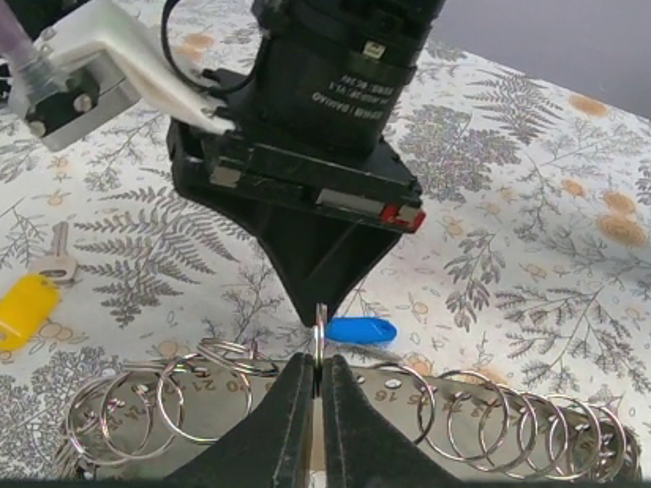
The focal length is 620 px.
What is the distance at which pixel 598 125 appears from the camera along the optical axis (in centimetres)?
60.6

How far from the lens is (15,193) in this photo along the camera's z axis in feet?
1.260

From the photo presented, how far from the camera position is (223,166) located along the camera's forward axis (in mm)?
211

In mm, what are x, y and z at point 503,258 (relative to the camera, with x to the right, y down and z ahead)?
(122, 10, 420)

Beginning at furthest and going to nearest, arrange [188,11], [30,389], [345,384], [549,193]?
[188,11] > [549,193] > [30,389] > [345,384]

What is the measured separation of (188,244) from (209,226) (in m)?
0.021

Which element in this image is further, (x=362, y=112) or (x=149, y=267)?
(x=149, y=267)

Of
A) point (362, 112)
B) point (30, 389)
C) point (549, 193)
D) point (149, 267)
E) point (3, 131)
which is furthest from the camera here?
point (549, 193)

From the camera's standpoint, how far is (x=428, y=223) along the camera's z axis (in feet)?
1.428

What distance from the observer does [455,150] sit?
52.0 cm

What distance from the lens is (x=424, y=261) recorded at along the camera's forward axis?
40.2 centimetres

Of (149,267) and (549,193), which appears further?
(549,193)

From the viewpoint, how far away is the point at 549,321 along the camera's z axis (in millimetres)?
379

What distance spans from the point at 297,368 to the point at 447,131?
44.5cm

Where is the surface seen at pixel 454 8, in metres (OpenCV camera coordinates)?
(0.149, -0.271, 0.727)

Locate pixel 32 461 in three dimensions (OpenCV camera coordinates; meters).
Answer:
(-0.125, 0.093, 0.255)

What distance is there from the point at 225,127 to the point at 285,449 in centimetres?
15.2

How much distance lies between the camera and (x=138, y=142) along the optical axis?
1.475 feet

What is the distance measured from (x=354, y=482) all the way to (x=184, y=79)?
0.184m

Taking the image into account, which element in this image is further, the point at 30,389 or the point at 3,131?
the point at 3,131

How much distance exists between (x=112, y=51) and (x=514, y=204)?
0.347 meters

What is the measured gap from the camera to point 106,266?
35.1 centimetres

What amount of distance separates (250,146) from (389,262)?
0.647ft
